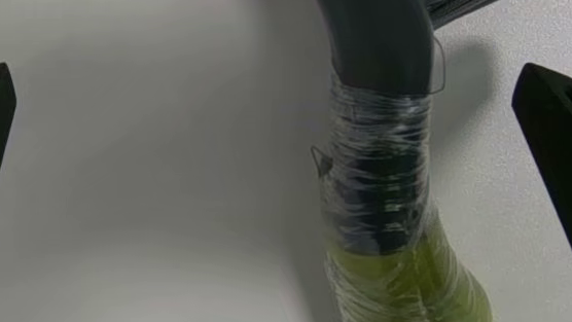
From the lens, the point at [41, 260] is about 6 inches away.
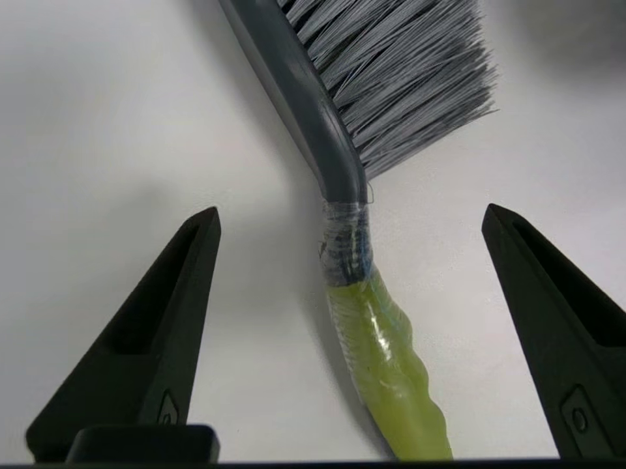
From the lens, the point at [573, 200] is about 8 inches away.
